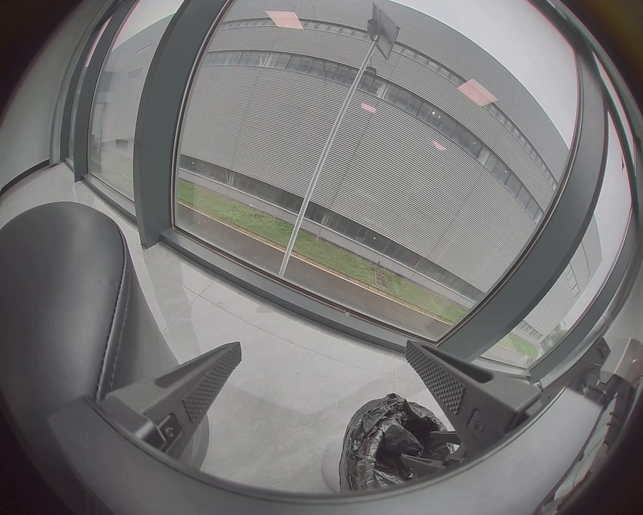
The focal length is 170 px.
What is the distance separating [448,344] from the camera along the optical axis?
629 mm

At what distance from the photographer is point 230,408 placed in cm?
30.3

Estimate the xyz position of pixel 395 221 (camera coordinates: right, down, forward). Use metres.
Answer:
(0.220, -0.109, 0.489)

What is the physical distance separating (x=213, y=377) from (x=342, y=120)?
1.767 ft

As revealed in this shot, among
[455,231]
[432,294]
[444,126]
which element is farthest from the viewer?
[432,294]

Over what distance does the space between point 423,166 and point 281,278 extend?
0.603 m

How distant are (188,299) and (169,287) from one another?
88 millimetres

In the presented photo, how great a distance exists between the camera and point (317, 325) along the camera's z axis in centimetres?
63.5

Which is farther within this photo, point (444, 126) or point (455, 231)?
point (455, 231)

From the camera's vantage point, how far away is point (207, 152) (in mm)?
465

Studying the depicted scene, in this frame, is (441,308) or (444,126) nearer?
(444,126)

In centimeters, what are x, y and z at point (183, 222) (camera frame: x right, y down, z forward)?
(-58.6, -15.0, 60.6)

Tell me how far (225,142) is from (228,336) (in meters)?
0.603

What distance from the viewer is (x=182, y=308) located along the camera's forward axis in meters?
0.437

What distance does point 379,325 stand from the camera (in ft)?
2.258

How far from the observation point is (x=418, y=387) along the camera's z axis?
547mm

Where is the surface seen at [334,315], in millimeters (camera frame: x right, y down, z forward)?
(49, 218, 644)

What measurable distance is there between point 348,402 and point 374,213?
1.911ft

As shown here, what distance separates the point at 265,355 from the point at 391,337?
0.498m

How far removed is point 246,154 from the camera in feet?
1.501

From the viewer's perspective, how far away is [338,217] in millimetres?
514

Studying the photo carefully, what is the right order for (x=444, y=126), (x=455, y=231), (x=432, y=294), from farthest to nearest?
(x=432, y=294), (x=455, y=231), (x=444, y=126)

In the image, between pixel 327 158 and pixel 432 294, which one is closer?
pixel 327 158
